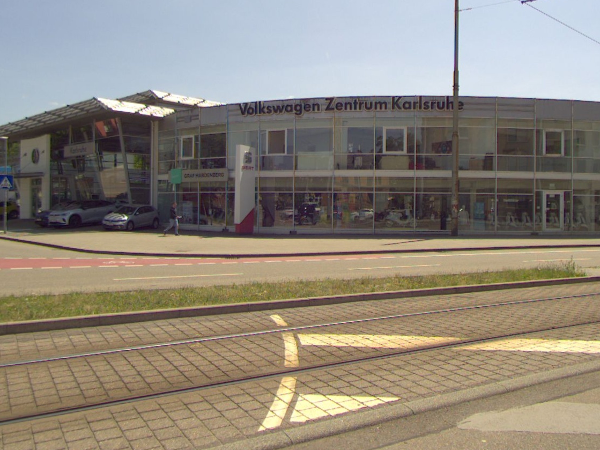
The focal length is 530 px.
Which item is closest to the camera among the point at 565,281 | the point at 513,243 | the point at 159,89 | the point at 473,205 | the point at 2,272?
the point at 565,281

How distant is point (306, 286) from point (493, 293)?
10.1 feet

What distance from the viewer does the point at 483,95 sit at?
2837cm

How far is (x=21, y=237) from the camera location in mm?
24103

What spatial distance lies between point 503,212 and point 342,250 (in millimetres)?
14910

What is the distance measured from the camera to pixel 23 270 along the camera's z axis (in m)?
11.8

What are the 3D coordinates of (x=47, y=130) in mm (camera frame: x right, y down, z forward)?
(-18687, -6704, 38374)

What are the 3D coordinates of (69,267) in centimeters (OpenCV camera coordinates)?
(-553, 98, 1257)

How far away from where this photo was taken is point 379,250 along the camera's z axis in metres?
18.8

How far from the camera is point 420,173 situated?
95.3 feet

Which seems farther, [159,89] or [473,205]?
[159,89]

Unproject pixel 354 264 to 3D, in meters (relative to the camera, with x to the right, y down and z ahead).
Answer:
(1.40, 0.97, 13.81)

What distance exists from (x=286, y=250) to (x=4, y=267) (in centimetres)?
900

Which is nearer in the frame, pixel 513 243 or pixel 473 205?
pixel 513 243

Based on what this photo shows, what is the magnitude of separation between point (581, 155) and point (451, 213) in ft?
28.3

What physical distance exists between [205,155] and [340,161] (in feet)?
30.0

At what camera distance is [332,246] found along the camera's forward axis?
19.4 m

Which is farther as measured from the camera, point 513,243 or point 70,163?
point 70,163

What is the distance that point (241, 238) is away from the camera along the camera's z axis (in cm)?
2347

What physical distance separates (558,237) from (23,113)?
112ft

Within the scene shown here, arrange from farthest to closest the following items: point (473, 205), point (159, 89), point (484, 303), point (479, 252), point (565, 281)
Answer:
1. point (159, 89)
2. point (473, 205)
3. point (479, 252)
4. point (565, 281)
5. point (484, 303)

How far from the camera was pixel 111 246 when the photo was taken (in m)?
18.9

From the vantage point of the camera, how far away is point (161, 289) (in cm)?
823
